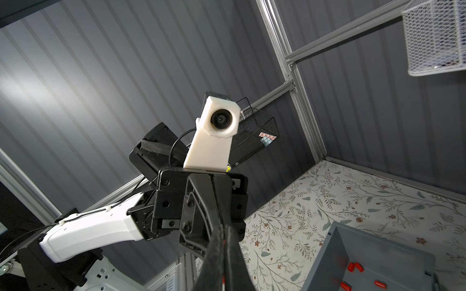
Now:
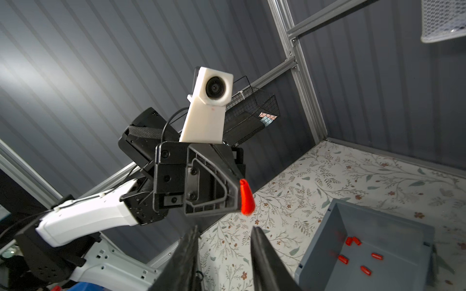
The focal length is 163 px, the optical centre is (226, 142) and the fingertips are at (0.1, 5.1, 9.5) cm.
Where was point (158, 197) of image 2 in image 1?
[156, 220]
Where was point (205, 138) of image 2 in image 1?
[209, 165]
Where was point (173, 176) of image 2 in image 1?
[172, 202]
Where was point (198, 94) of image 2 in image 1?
[203, 125]
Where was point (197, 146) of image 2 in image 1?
[196, 179]
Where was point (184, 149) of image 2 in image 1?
[184, 179]
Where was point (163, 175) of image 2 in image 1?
[163, 201]
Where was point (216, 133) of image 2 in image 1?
[220, 162]
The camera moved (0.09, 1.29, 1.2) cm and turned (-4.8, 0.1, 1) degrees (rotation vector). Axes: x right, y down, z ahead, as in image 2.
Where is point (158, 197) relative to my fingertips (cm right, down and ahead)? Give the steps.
Same point in image 1: (156, 220)
Lens distortion: small, but non-square pixels can throw off triangulation
Depth by eye ~ 15.3 cm
Right of the camera ~ -6.3 cm
Down from the camera ~ 4.8 cm
Offset = (right, down, depth) - fingertips = (-6.3, 4.8, 15.3) - (0.1, 5.1, 9.5) = (-6.4, -0.3, 5.8) cm
If I closed now, would that point be between the fingertips? no
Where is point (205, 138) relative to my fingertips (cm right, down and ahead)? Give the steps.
Same point in image 1: (209, 165)
Lens distortion: small, but non-square pixels can throw off triangulation
Depth by eye ~ 16.7 cm
Right of the camera = (x - centre x) * depth / focal length = (205 - 226) * 16.7 / 163 = -2.2 cm
Down from the camera = (y - centre y) * depth / focal length = (138 - 142) * 16.7 / 163 = -0.4 cm
Offset = (right, down, depth) - fingertips = (-2.2, -0.4, 16.7) - (0.1, 5.1, 9.5) = (-2.3, -5.5, 7.2) cm
If I closed now, would that point be between the fingertips? no
